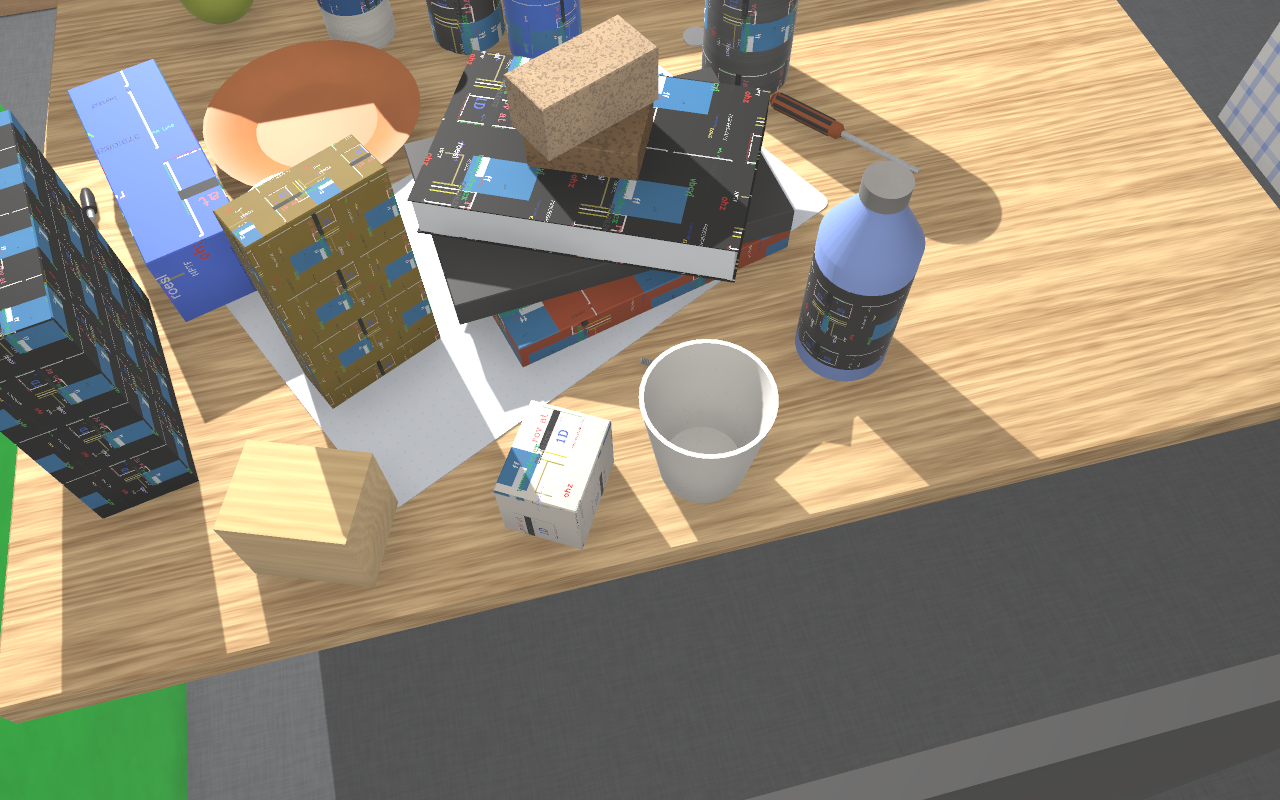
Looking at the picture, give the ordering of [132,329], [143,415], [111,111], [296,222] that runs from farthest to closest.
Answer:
[111,111], [132,329], [143,415], [296,222]

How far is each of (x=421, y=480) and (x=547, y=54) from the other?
29.5 centimetres

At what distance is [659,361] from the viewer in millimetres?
596

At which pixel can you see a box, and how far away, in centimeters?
(79,347), 51.7 centimeters

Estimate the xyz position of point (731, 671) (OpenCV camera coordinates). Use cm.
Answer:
(12.0, 35.5, 127.6)

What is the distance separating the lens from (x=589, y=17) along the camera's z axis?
895mm

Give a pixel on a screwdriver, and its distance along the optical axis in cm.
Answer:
(825, 124), 80.4 cm

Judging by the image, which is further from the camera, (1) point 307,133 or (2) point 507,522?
(1) point 307,133

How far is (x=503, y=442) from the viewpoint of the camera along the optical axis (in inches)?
26.28

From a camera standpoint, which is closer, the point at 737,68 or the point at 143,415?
the point at 143,415

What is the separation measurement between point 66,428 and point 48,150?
0.377m

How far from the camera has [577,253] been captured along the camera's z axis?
68.7cm

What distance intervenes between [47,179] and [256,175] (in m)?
0.199

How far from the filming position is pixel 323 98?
837 mm

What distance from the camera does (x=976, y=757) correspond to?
0.460m

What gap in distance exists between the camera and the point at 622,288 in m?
0.703

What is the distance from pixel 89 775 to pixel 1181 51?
211.4cm

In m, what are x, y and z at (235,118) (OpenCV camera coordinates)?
(-0.339, -0.236, 0.816)

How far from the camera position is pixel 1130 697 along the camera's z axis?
0.473 m
